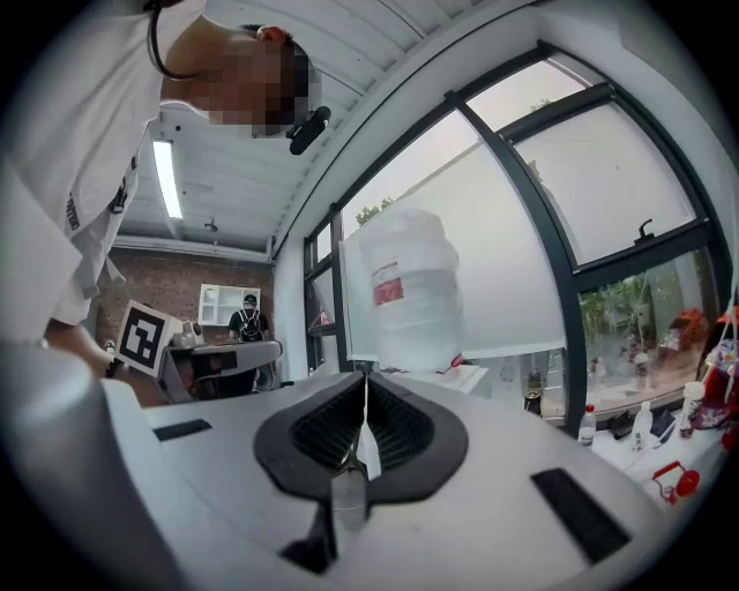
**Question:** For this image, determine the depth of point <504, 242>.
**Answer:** 73.6 centimetres

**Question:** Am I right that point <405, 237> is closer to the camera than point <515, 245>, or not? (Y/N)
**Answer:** Y

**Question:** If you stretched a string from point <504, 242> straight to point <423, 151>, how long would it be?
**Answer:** 99.2 centimetres

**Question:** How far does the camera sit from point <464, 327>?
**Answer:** 42.9 centimetres

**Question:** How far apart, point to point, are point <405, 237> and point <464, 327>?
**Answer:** 28.7 centimetres

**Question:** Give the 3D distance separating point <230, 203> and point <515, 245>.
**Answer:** 318.6 centimetres

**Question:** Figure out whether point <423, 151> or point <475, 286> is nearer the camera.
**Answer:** point <475, 286>

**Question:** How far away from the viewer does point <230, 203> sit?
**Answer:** 196.6 centimetres

